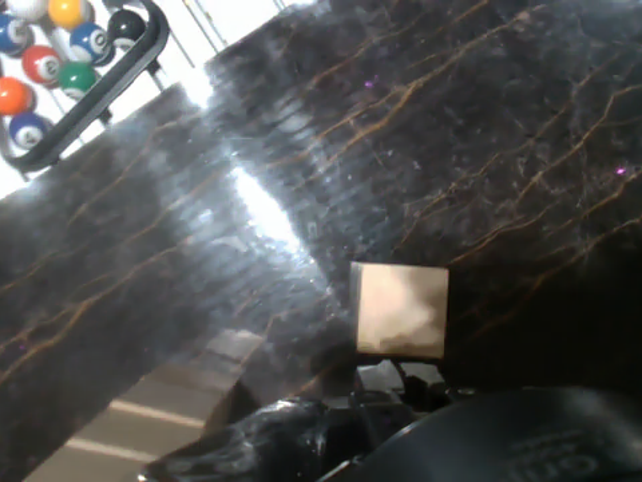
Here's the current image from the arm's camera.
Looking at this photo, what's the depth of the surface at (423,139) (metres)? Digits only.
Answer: 0.396
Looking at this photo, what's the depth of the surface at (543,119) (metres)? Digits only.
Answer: 0.395
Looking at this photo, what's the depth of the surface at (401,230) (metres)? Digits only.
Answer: 0.395
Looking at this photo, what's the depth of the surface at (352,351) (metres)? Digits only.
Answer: 0.394
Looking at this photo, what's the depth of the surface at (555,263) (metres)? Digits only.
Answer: 0.394
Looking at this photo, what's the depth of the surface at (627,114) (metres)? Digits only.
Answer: 0.394
